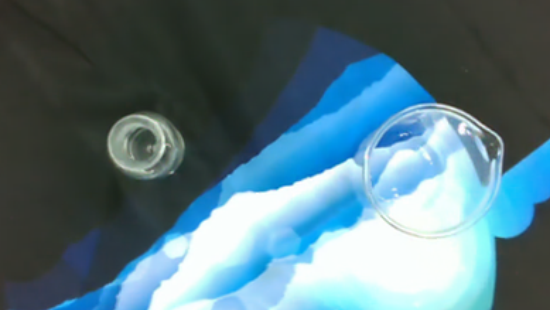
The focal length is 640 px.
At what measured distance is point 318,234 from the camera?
0.479 metres

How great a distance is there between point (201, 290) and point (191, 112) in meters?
0.134

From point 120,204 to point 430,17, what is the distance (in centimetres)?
27.2

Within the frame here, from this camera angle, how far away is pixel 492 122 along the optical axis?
1.595 ft

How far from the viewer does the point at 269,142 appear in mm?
482

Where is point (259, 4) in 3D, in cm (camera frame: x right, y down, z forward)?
(-1.2, -11.3, 48.6)

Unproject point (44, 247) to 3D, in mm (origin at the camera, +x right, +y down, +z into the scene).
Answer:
(-173, 69, 475)

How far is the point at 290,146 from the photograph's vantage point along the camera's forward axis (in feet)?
1.581

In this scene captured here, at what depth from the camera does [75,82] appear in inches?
18.88

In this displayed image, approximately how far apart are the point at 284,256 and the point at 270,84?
0.429 feet

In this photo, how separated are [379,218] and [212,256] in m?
0.129

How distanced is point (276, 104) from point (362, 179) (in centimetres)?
8.6

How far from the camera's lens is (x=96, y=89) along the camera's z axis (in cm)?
48.0

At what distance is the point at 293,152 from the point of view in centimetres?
48.2

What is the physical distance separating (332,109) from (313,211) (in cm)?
7.8

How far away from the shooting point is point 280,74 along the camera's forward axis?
1.590 feet

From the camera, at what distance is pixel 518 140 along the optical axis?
0.486 metres

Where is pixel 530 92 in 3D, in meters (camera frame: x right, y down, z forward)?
(0.192, -0.047, 0.488)
